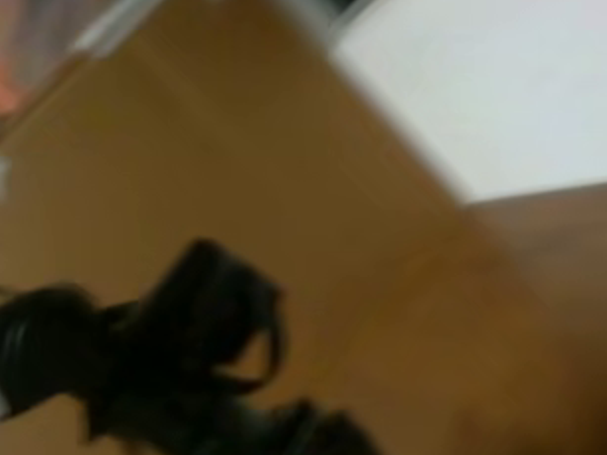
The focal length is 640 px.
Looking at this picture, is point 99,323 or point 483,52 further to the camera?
point 483,52

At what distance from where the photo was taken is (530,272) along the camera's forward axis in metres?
0.764

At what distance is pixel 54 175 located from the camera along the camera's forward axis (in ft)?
2.936

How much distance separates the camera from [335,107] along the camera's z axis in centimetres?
102.4

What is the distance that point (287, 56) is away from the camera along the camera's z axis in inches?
39.39

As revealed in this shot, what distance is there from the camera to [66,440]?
0.902 meters

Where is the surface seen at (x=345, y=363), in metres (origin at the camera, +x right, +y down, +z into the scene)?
(0.064, 0.207, 0.971)

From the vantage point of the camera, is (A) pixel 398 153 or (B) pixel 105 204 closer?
(B) pixel 105 204

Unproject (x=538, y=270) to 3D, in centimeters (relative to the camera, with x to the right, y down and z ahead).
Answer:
(28.0, 5.1, 75.3)

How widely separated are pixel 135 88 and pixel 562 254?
2.027 feet

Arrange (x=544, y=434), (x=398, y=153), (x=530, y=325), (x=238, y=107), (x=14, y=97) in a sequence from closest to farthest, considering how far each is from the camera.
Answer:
1. (x=544, y=434)
2. (x=530, y=325)
3. (x=14, y=97)
4. (x=238, y=107)
5. (x=398, y=153)

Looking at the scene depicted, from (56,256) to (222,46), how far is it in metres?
0.387

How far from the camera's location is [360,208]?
103.8 cm

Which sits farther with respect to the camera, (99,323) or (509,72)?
(509,72)

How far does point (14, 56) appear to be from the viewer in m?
0.880

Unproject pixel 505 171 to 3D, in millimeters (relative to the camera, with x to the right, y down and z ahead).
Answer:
(296, -82, 935)

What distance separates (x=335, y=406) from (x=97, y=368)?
0.585 m

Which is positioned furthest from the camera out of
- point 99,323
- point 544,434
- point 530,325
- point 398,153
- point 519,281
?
point 398,153

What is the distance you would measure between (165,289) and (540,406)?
1.251ft

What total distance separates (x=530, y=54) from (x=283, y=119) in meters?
0.398

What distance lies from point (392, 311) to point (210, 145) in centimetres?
37.1

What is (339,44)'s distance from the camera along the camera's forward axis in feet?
3.294

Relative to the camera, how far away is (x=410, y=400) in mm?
749
